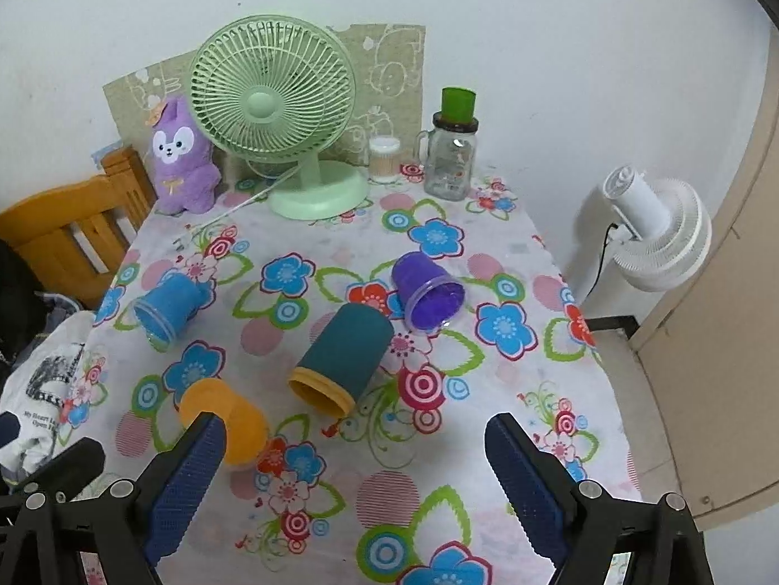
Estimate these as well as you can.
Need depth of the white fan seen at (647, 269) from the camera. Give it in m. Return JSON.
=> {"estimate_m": 0.522}
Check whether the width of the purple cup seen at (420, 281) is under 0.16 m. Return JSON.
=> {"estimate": true}
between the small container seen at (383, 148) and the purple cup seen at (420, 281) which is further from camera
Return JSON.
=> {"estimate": "small container"}
